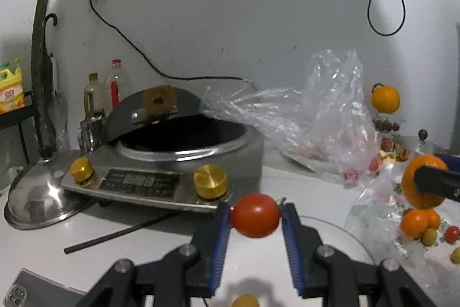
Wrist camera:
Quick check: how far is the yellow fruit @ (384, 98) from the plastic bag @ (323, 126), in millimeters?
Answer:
329 millimeters
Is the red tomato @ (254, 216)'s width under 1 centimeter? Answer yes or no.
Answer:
No
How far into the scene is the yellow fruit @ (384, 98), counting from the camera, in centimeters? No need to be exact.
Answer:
56 centimeters
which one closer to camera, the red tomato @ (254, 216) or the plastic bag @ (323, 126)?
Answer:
The red tomato
